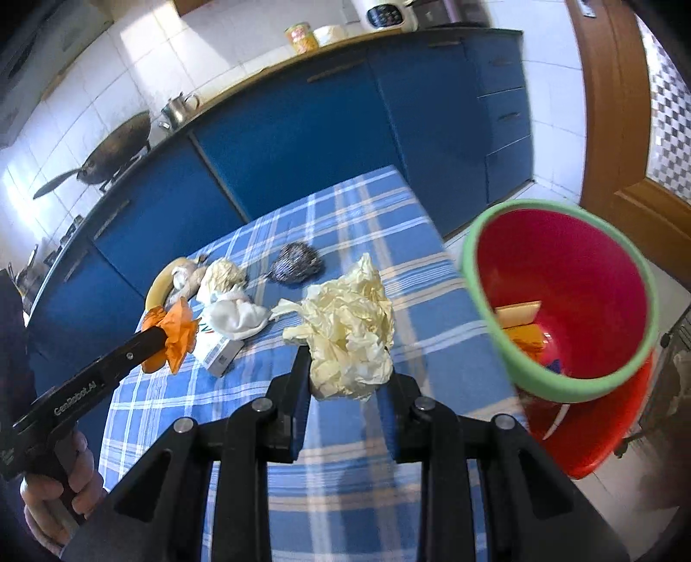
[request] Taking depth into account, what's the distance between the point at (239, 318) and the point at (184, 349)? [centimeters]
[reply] 8.2 centimeters.
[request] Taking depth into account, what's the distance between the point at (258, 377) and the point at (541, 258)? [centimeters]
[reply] 40.2 centimeters.
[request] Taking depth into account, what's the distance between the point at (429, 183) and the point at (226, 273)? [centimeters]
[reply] 72.3 centimeters.
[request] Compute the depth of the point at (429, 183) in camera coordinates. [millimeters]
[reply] 796 millimeters.
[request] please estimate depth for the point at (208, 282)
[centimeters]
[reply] 30.2 centimeters.
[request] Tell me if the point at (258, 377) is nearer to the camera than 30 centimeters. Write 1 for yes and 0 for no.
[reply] 1
